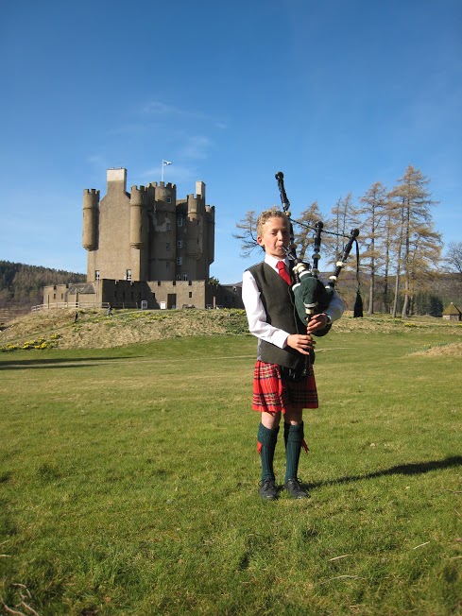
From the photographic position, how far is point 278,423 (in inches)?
194

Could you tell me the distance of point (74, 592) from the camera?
9.94ft

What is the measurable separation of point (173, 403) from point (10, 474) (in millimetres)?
5304

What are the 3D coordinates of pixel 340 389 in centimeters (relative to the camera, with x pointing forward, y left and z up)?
(1204, -269, -201)

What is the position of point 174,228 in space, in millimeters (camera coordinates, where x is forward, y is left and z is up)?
(69625, 8048, 11334)

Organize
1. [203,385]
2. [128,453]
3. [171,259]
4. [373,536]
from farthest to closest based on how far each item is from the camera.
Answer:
[171,259] → [203,385] → [128,453] → [373,536]

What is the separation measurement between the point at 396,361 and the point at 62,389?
1380 centimetres

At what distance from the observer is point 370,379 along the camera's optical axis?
46.3ft

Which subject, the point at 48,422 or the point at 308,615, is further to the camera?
the point at 48,422

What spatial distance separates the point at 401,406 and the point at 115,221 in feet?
205

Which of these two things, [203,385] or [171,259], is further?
[171,259]

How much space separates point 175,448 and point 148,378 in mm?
11172

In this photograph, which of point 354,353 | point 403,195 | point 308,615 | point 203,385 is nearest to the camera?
point 308,615

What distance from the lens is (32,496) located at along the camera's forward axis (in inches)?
186

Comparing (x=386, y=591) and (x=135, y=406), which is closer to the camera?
(x=386, y=591)

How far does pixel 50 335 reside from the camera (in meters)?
44.1

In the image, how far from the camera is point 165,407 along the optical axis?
10203 millimetres

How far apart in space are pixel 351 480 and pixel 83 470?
2983 millimetres

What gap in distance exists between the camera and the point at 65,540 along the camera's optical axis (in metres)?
3.69

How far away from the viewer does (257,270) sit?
4.98m

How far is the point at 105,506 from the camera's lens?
4422 mm

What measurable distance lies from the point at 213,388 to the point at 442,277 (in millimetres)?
47731

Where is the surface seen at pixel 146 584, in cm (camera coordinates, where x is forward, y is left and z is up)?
(309, 53, -174)
